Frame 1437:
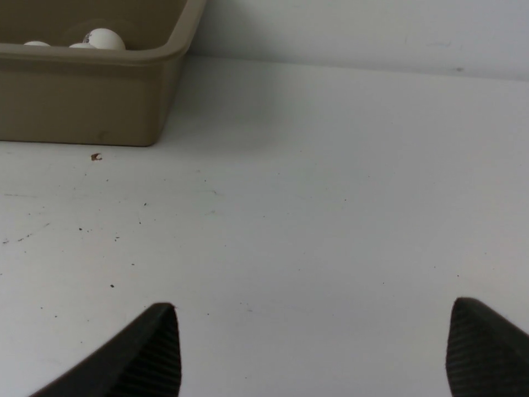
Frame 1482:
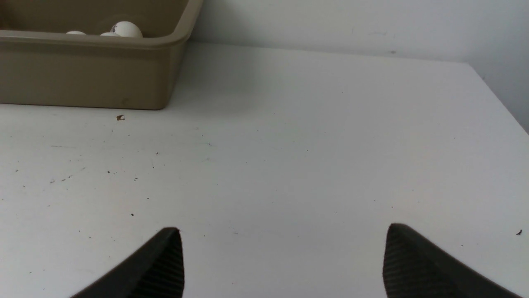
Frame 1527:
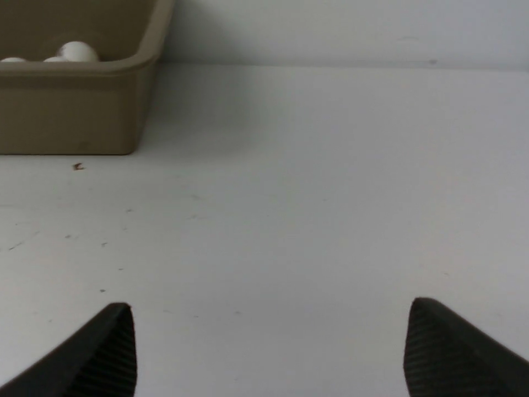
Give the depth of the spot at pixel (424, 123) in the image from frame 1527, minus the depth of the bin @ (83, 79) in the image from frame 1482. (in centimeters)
11.0
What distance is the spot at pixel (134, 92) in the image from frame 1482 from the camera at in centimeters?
38.7
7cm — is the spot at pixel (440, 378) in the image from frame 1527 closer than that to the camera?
no
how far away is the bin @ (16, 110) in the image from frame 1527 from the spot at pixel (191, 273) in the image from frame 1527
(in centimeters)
18.6
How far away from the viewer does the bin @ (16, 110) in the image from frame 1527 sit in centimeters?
36.9
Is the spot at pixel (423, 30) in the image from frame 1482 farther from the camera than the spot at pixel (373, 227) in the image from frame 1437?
yes
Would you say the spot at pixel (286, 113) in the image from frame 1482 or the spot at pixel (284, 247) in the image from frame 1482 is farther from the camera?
spot at pixel (286, 113) in the image from frame 1482
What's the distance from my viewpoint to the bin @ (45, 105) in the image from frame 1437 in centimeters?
38.3
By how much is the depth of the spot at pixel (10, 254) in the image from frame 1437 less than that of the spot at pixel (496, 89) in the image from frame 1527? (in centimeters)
21.9
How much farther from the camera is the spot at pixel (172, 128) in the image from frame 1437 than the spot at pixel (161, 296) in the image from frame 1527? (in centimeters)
14.4
